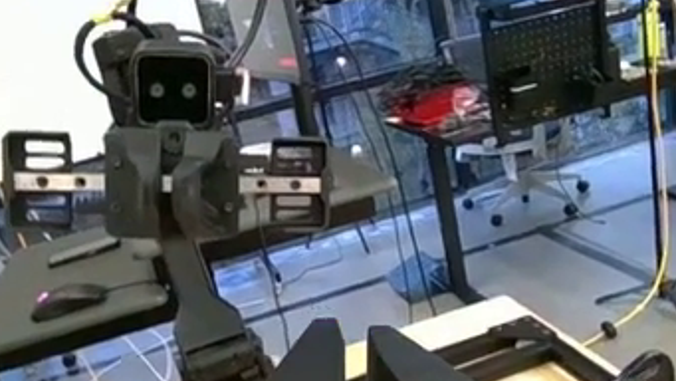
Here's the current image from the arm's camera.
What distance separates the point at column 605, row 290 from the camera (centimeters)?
278.5 centimeters
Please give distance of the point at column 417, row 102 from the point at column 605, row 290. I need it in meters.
1.171 meters
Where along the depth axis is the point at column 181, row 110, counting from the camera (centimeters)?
39.0 centimeters
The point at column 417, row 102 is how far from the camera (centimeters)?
301.7 centimeters
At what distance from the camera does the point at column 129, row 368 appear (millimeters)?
2855 millimeters
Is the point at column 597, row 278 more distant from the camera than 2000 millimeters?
yes
